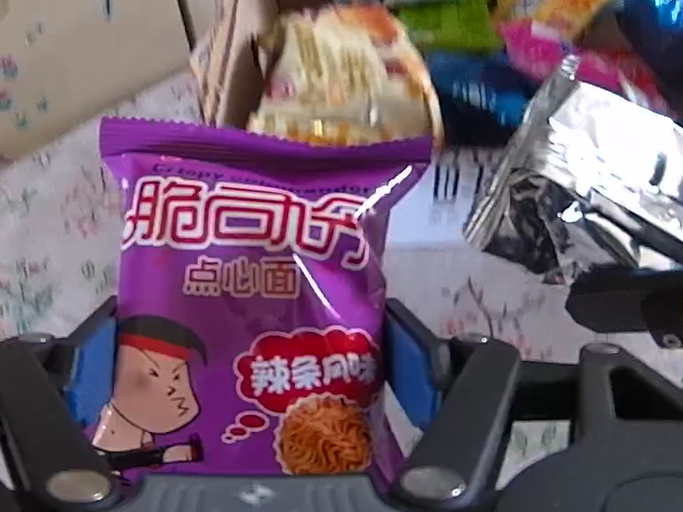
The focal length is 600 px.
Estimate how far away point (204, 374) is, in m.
0.12
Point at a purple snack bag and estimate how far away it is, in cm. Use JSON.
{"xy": [251, 271], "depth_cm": 13.2}
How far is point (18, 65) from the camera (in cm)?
33.3
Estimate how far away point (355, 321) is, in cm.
12.8
